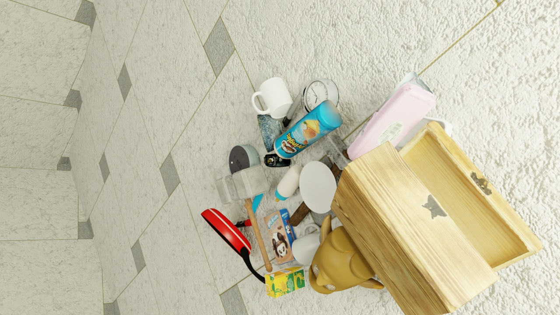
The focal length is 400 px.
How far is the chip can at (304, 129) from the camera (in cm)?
102.4
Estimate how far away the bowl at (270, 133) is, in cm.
115.6
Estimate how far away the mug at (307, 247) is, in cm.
108.0
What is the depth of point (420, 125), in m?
0.788
